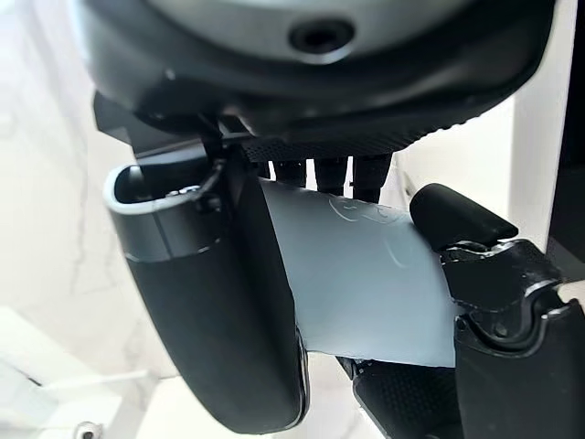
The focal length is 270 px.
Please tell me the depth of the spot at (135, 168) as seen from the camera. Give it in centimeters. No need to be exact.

6 centimeters

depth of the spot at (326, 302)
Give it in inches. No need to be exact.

4 inches

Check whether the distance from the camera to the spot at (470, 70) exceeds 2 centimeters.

yes

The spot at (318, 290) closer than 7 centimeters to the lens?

no

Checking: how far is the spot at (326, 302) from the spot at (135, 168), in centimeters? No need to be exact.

8 centimeters

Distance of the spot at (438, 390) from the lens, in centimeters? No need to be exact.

14 centimeters

